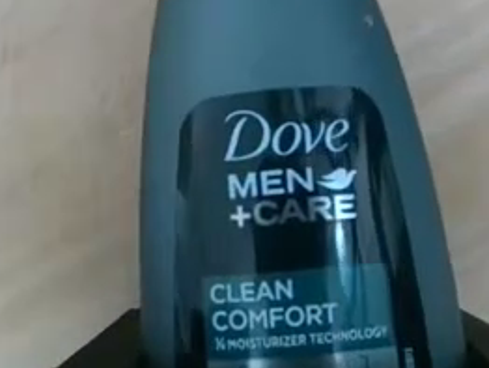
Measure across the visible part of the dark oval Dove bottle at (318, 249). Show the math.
Actual span ≈ 3.9 cm
Opposite edges: (142, 251), (446, 248)
Span in pixels = √((446 − 142)² + (251 − 248)²) = 304 px
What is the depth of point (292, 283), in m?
0.07
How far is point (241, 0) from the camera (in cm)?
7.4
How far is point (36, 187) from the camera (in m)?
0.09
